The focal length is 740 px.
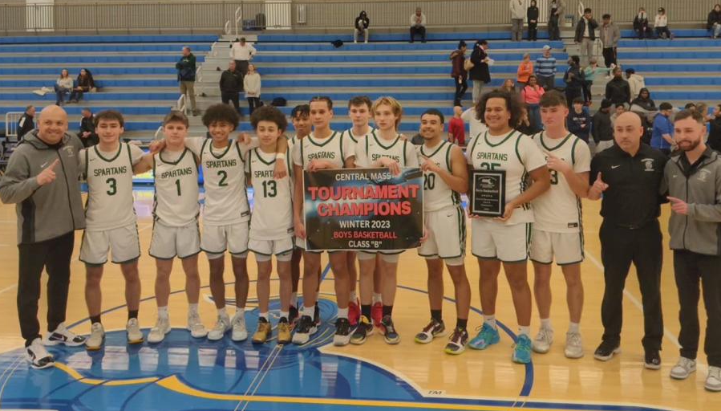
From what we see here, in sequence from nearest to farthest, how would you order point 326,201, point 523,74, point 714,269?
1. point 714,269
2. point 326,201
3. point 523,74

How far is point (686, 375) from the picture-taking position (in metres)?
4.83

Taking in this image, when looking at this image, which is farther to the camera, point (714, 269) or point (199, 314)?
point (199, 314)

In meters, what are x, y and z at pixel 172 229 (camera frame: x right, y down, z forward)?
(-1.39, 0.18, 5.48)

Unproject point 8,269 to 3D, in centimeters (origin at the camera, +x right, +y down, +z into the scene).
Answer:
(-387, 70, 813)

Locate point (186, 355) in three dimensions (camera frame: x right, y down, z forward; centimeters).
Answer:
(-126, 108, 535)

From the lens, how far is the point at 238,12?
77.6 feet

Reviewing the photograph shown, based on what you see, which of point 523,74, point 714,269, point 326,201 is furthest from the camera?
point 523,74

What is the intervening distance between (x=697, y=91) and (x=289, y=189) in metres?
16.1

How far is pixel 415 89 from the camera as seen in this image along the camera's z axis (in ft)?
64.1

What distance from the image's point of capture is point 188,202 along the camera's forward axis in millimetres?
5493

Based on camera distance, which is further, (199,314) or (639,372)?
(199,314)

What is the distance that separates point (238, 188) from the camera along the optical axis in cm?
550

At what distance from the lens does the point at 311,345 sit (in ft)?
18.1

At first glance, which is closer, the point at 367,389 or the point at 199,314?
the point at 367,389

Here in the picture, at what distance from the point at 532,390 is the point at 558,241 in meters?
1.05

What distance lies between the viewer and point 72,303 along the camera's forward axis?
674 centimetres

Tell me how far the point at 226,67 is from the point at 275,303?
577 inches

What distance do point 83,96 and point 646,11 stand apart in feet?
55.7

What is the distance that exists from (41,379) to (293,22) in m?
20.4

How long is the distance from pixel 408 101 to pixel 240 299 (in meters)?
14.2

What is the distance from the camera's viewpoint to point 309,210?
5.43m

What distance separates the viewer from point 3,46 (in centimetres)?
2283
